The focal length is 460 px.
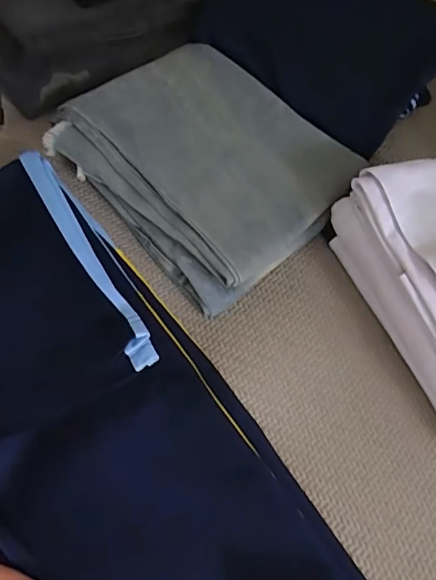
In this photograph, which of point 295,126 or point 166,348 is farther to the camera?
point 295,126

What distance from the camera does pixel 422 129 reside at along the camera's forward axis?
0.552 meters

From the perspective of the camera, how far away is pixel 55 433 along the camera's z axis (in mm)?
365

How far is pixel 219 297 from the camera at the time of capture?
415 mm

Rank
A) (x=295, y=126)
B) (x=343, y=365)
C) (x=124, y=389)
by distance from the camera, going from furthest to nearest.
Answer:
(x=295, y=126), (x=343, y=365), (x=124, y=389)

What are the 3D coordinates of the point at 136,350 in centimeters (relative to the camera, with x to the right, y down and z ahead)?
(-6.9, 5.1, 38.5)

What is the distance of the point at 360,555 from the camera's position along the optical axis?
0.350m

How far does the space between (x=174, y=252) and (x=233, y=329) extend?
9.0 cm

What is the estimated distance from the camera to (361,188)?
407 mm

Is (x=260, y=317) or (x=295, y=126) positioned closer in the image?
(x=260, y=317)

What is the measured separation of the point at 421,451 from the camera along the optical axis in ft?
1.281

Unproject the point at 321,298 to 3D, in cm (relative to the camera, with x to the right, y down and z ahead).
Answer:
(10.0, 0.8, 44.1)

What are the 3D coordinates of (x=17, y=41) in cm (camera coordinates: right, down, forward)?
(-20.8, -25.8, 47.5)

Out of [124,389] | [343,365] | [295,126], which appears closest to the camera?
[124,389]

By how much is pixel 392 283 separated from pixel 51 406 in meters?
0.313

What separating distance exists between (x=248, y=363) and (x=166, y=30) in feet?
1.330

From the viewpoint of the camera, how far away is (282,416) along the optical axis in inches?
15.40

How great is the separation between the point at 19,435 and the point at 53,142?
10.61 inches

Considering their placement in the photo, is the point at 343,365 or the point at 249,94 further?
the point at 249,94

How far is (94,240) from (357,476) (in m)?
0.306

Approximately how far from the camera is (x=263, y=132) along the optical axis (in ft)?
1.542

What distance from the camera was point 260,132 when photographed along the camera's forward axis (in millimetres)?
470

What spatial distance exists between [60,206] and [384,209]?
0.291 metres
